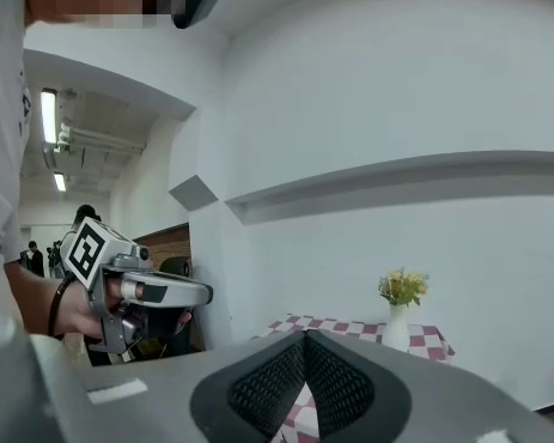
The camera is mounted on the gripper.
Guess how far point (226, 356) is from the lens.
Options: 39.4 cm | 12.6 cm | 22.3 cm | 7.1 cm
7.1 cm
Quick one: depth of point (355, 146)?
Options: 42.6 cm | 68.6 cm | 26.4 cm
68.6 cm
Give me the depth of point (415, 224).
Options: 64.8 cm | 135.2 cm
64.8 cm
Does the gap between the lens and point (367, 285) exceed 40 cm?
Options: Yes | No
Yes
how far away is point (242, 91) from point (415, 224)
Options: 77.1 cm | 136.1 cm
136.1 cm
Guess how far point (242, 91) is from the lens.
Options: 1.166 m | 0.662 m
1.166 m
